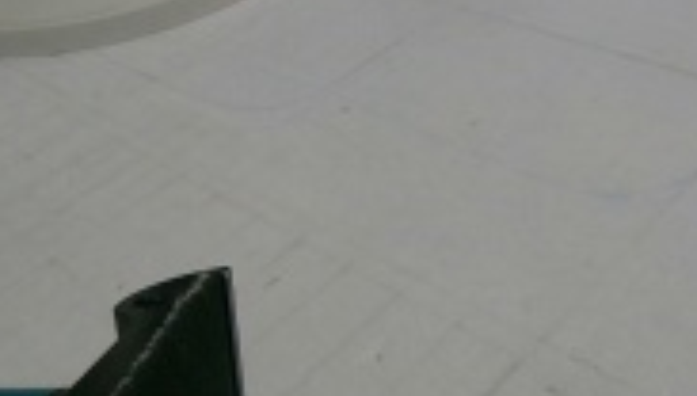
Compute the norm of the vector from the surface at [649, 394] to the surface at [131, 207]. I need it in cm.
17 centimetres.
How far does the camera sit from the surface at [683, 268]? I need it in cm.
20 centimetres.
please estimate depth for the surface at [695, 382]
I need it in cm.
17 centimetres.
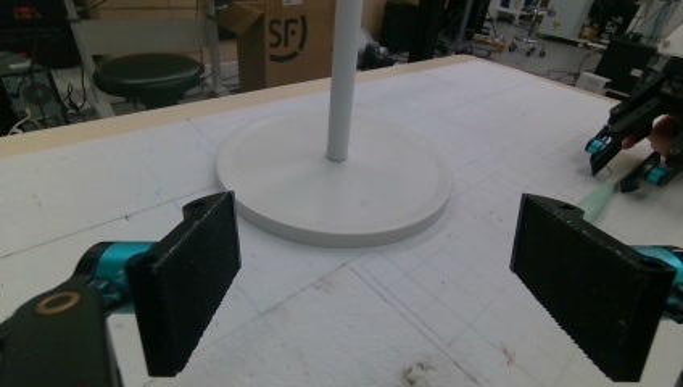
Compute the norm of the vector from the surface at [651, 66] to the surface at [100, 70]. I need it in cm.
332 centimetres.
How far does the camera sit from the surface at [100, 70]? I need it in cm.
102 centimetres.
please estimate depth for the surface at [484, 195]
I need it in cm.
31 centimetres.
